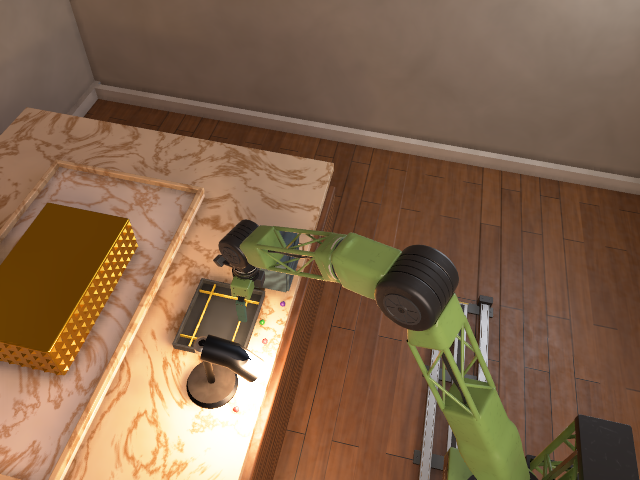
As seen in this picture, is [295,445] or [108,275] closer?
[108,275]

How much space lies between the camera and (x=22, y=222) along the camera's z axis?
2136mm

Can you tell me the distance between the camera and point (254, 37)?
3.328 m

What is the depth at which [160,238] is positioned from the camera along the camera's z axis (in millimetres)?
2114

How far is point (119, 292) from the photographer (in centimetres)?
195.0

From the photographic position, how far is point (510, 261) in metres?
3.096

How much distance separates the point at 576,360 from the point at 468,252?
0.787m

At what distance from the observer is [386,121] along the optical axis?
358.1 centimetres

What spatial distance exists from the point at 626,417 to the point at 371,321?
124.8 centimetres

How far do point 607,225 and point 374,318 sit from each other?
1603mm

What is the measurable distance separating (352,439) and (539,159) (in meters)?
2.197

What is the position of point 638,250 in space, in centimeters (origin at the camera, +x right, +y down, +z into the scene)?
(184.5, 6.1, 318.9)

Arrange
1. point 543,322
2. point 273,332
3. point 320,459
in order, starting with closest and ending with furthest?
point 273,332 → point 320,459 → point 543,322

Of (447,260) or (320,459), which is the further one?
(320,459)

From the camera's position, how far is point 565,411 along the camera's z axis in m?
2.543

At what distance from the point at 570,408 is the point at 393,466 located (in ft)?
2.923

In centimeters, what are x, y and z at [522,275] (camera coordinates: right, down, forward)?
(111.7, 19.6, 303.7)

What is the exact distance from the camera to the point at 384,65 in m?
3.280

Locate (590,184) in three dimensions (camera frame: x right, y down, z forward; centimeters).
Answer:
(172.2, -35.3, 350.6)

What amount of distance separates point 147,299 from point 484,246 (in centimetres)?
199.2

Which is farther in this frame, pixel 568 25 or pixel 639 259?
pixel 639 259

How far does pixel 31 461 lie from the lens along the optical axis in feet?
5.161

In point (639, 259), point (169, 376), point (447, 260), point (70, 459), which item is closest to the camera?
point (447, 260)
